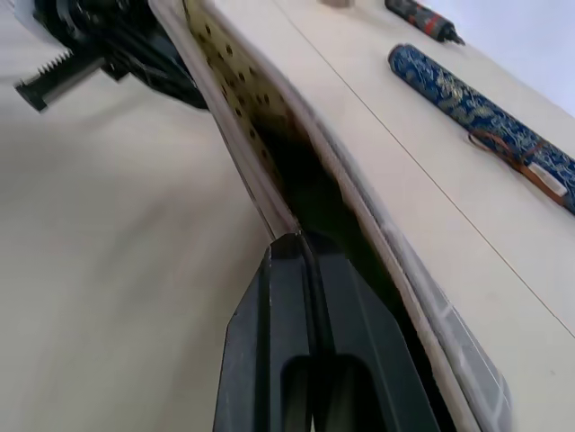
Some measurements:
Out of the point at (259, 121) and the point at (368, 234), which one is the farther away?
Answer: the point at (259, 121)
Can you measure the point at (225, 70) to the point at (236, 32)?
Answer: 13 mm
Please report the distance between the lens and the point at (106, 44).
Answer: 174 mm
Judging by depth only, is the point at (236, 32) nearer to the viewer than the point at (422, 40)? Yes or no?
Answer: yes
